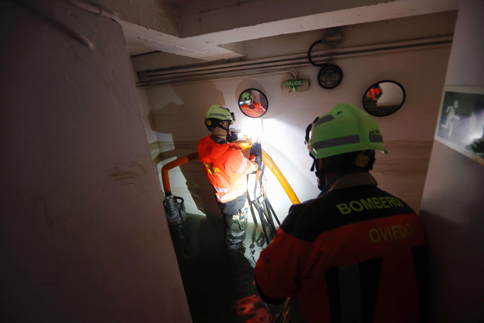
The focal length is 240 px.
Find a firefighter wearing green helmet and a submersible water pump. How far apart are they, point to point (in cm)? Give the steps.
Firefighter wearing green helmet: pixel (228, 172), depth ≈ 205.7 cm
Submersible water pump: pixel (174, 210), depth ≈ 272.7 cm
Offset in the image plane ≈ 79.9 cm
Depth offset = 272.7 - 205.7 = 67.0 cm
Straight-line distance = √(offset in the image plane² + depth offset²) = √(79.9² + 67.0²) = 104.3 cm
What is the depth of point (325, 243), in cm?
88.8
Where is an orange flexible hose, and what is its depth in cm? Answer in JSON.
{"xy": [241, 146], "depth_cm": 227.0}
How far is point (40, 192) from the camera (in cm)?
77.5
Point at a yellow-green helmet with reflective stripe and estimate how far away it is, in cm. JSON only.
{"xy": [344, 132], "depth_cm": 101.5}
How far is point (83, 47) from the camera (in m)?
0.869
